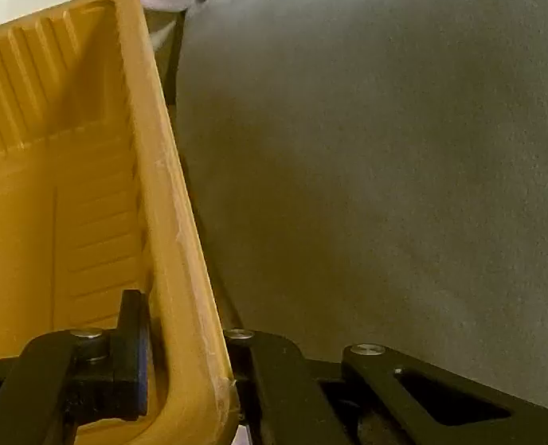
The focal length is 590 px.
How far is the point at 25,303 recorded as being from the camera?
0.661 feet

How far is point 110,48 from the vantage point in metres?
0.285

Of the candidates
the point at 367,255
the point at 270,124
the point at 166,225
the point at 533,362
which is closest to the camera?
the point at 166,225

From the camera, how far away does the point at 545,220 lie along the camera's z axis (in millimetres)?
190

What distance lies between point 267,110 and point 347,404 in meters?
0.216

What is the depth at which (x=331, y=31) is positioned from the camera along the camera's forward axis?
265 millimetres

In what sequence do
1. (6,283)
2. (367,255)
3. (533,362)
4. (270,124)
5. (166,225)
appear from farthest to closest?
(270,124) > (367,255) > (6,283) > (533,362) > (166,225)

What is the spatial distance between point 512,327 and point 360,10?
0.152 m

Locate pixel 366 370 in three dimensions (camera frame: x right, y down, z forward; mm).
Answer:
(14, 21, 82)

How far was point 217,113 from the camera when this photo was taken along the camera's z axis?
322 millimetres

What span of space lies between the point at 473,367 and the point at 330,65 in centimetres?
14.2

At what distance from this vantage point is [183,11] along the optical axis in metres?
0.413

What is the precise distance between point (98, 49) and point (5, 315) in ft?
0.513

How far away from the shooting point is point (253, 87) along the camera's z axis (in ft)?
0.971

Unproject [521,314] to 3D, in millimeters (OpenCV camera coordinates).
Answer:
(87, 33, 192)

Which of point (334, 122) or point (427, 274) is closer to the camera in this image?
point (427, 274)

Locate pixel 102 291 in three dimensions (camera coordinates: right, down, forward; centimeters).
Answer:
(-5.8, 2.4, 19.5)

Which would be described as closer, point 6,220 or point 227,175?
point 6,220

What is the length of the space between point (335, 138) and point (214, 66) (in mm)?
120

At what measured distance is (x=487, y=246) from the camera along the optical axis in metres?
0.201

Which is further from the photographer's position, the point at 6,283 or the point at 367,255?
the point at 367,255

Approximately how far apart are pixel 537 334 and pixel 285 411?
0.480 feet

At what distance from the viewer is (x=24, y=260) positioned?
0.720ft
